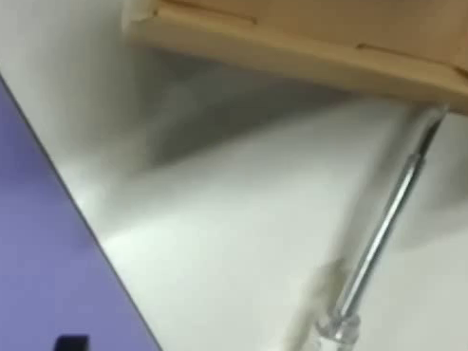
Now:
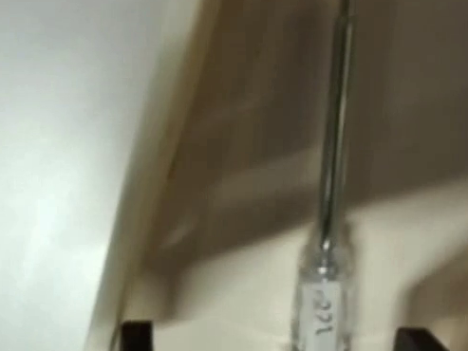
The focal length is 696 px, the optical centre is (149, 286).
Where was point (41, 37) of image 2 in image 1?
out of view
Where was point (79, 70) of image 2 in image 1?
out of view
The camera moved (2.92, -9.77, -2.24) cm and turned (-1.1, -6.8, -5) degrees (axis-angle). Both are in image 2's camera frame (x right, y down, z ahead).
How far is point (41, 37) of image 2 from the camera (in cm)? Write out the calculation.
Same point in image 1: out of view, so can't triangulate
Depth by eye ≈ 16.1 cm
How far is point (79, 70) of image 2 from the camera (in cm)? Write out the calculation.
Same point in image 1: out of view, so can't triangulate
Depth by eye ≈ 16.3 cm
